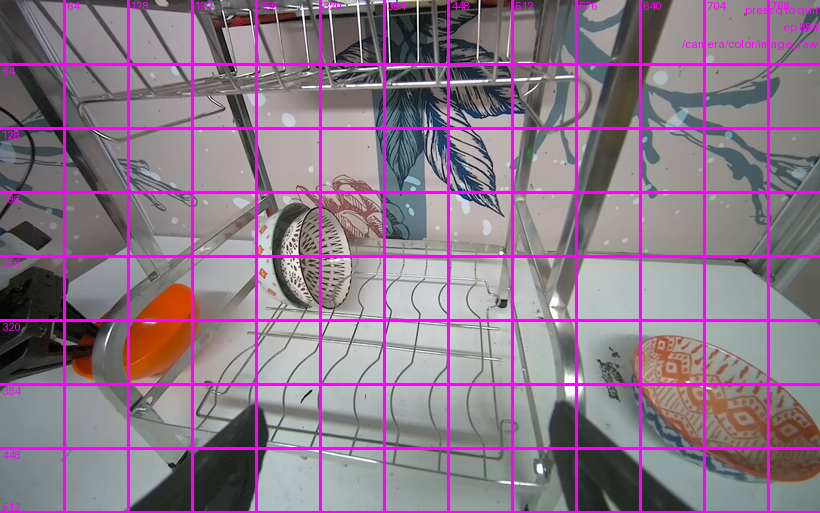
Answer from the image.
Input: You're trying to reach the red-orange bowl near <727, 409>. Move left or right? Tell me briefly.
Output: Right, that's it.
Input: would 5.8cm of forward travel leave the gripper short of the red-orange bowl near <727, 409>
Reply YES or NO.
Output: YES
